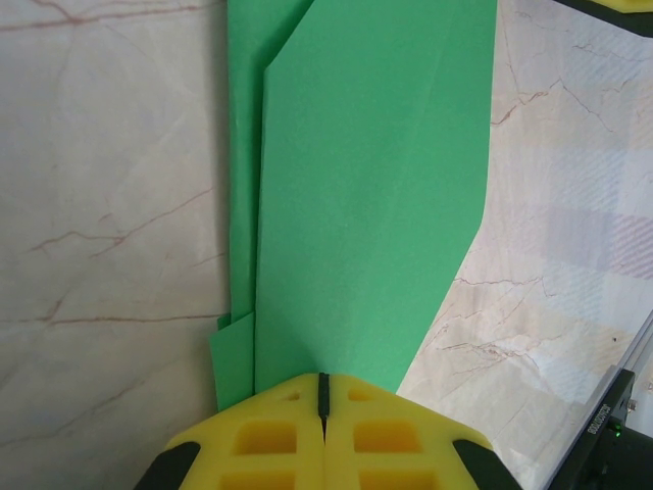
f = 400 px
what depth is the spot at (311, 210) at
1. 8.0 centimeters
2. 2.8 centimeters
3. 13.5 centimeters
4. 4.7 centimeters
1
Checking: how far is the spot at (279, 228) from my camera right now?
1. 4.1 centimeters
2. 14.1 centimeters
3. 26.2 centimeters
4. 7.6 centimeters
4
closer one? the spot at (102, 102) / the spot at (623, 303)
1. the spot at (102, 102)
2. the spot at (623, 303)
1
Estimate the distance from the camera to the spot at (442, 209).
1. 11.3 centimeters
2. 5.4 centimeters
1
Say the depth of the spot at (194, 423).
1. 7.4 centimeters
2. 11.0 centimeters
1
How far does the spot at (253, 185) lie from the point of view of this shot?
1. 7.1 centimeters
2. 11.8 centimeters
1
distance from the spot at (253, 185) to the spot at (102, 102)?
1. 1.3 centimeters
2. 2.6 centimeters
2
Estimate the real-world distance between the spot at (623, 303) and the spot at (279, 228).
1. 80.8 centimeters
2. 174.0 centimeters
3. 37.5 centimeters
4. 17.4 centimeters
3
